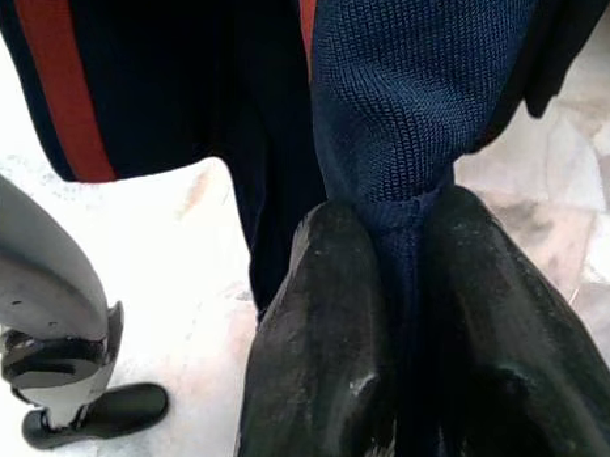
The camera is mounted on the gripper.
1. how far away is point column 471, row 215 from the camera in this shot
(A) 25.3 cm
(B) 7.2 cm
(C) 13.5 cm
B
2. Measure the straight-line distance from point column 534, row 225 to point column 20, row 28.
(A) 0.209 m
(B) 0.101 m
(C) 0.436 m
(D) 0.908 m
D
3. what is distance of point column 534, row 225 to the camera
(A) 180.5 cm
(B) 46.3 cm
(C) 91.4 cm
C
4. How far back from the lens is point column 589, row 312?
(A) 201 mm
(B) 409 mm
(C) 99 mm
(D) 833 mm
D
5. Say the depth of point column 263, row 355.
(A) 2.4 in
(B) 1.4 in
A
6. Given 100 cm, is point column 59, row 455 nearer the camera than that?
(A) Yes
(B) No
A
